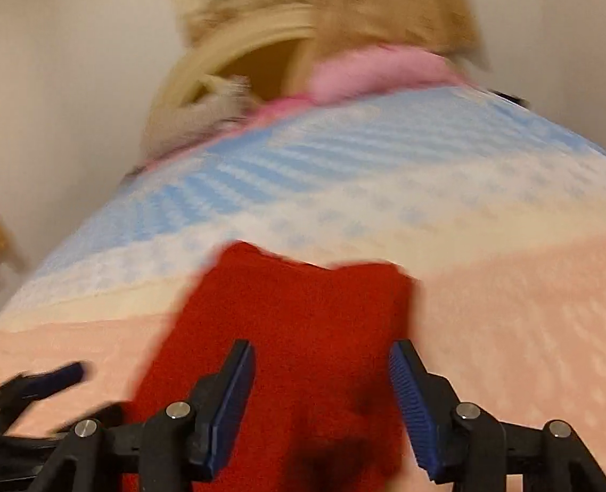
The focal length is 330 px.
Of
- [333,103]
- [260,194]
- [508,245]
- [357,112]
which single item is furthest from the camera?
[333,103]

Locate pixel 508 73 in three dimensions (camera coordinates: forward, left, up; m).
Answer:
(1.335, -1.083, 0.953)

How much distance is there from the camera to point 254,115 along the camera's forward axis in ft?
4.93

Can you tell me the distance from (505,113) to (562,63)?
1.36 metres

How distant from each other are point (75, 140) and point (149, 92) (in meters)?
0.72

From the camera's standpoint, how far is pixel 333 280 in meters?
0.27

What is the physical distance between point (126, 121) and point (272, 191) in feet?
5.95

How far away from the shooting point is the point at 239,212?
0.53 meters

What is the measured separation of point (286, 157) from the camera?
0.71 meters

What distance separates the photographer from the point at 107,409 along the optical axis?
139 millimetres

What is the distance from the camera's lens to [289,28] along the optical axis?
1.39 metres

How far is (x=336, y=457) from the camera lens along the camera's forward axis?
14.3 centimetres

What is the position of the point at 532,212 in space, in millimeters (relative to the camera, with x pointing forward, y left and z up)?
(287, -243, 39)

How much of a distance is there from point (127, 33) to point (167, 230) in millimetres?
1776

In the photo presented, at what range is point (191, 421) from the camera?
71mm

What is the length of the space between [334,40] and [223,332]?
61.97 inches

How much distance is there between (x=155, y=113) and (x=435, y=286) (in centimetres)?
196.2

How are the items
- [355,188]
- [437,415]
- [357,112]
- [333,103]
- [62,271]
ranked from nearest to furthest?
1. [437,415]
2. [355,188]
3. [62,271]
4. [357,112]
5. [333,103]

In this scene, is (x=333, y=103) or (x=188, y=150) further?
(x=188, y=150)

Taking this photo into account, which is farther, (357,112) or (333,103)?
(333,103)

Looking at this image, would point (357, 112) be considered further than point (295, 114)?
No

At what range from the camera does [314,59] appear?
1.46m

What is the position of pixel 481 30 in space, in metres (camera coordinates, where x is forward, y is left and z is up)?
(1.245, -0.900, 1.138)
